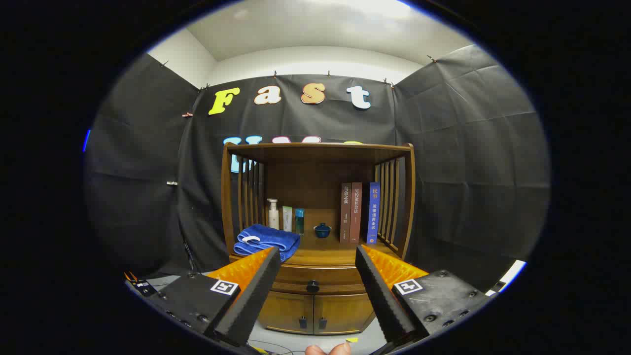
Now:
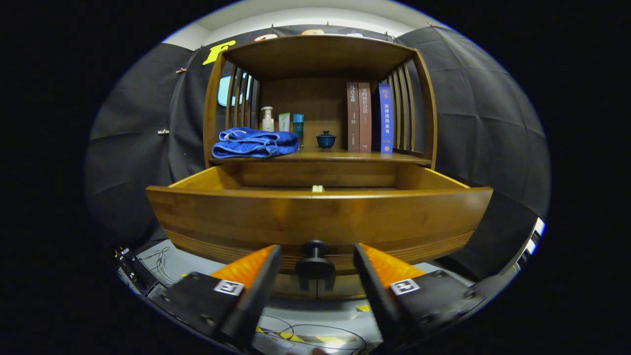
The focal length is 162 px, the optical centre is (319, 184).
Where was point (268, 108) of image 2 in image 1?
[273, 201]
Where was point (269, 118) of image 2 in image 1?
[275, 210]
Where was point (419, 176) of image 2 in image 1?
hidden
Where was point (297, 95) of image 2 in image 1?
[298, 183]
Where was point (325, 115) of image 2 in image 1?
[323, 203]
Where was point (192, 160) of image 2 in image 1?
[200, 215]
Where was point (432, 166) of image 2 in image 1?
hidden
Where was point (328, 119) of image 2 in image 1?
[325, 208]
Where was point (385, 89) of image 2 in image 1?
[375, 189]
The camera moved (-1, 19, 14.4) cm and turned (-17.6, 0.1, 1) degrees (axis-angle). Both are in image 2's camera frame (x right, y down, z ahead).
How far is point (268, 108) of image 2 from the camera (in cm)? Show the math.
In image 1: (273, 201)
Lens distortion: too large to triangulate
Depth ≈ 49.1 cm
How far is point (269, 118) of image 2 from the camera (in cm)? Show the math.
In image 1: (275, 210)
Lens distortion: too large to triangulate
Depth ≈ 51.4 cm
